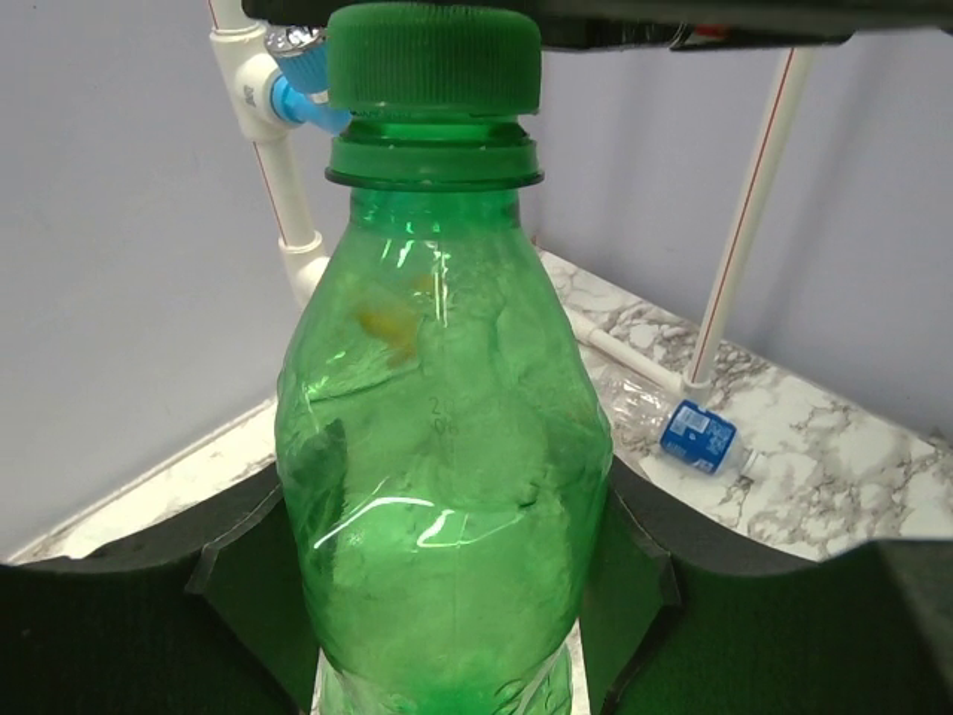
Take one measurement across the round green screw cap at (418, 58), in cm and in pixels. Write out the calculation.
Actual span ≈ 2.8 cm
Endpoints: (327, 56), (540, 61)
Span in pixels = √((540 - 327)² + (61 - 56)²) = 213 px
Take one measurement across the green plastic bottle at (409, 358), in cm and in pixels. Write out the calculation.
Actual span ≈ 4.6 cm
Endpoints: (286, 358), (578, 358)
Span in pixels = 578 - 286 = 292 px
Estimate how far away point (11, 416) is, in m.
0.563
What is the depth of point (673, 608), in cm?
6.1
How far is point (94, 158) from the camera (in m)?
0.512
